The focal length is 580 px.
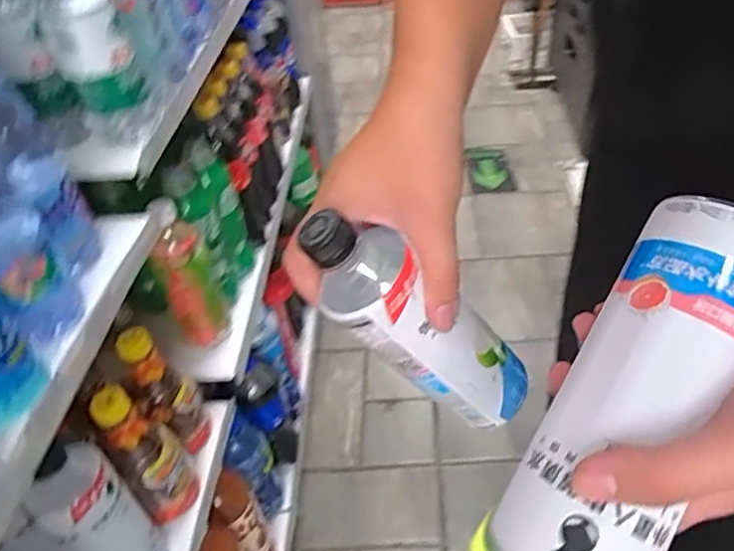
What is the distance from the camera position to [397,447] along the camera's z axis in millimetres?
1168

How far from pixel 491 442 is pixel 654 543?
0.94 meters

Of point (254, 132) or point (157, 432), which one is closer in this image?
point (157, 432)

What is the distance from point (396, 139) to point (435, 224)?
0.05 metres

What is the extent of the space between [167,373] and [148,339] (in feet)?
0.18

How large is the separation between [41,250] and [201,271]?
29.2cm

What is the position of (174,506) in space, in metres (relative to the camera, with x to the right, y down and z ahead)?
(-0.209, 0.254, 0.661)

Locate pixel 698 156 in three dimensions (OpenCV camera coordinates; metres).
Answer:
(0.240, -0.086, 0.399)

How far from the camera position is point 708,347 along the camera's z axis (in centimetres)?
22.3

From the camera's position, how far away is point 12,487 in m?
0.38

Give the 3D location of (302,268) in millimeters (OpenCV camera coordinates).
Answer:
(-37, -5, 350)

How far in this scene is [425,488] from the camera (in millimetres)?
1089

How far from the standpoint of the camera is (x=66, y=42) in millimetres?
515

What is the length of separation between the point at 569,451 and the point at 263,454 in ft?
2.41

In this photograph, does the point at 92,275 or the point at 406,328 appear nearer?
the point at 406,328

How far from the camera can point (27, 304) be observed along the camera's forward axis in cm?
43.1

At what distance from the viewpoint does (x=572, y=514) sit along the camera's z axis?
224mm

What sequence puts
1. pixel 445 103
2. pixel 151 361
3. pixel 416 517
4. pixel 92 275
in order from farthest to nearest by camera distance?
pixel 416 517, pixel 151 361, pixel 92 275, pixel 445 103

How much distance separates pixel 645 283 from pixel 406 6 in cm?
21.0

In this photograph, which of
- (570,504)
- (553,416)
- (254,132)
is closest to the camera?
(570,504)

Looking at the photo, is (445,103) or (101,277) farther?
(101,277)

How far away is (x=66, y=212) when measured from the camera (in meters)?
0.49

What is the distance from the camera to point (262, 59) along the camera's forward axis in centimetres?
108.9
